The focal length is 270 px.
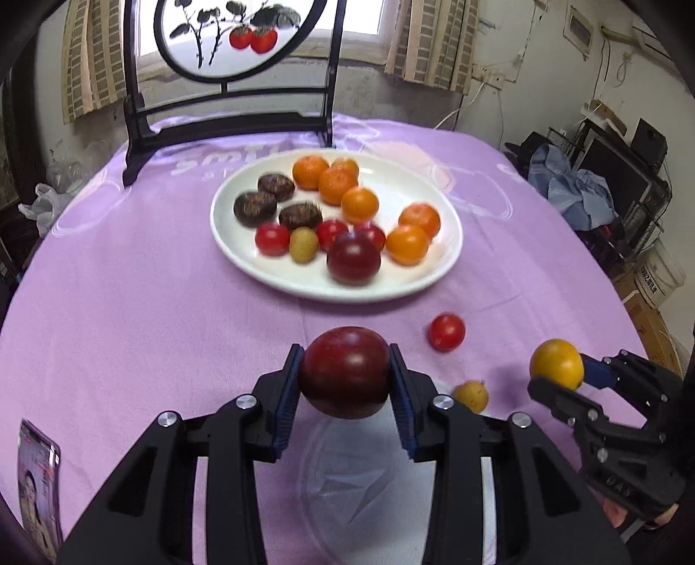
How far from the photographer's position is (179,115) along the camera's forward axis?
753 millimetres

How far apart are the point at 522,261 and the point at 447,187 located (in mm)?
154

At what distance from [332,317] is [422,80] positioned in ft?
2.834

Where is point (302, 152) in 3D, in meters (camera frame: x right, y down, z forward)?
(-0.055, -0.180, 0.326)

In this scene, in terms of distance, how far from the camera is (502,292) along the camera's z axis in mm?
251

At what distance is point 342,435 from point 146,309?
189 mm

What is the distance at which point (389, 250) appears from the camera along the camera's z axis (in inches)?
9.32

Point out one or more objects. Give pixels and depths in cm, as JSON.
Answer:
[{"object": "dark red plum", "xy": [345, 372], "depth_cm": 9.3}, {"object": "small yellow fruit", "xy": [471, 396], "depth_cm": 15.7}, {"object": "purple-clothed worktop", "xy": [130, 295], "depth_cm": 19.0}, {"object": "red tomato", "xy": [446, 331], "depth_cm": 18.9}, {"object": "white plate", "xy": [243, 264], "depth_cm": 18.3}]

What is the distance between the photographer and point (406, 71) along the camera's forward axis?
64.1 cm

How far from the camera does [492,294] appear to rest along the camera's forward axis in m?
0.248

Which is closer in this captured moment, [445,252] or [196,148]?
[445,252]

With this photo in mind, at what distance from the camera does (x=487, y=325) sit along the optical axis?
22.3 cm

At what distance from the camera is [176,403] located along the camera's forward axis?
0.146 metres

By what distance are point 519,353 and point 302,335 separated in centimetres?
19.8

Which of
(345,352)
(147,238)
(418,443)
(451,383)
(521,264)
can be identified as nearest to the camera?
(418,443)

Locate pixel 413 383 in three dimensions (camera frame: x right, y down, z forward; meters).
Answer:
(0.025, 0.035, 0.090)

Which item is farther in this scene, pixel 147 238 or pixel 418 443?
pixel 147 238

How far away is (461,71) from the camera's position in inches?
25.87
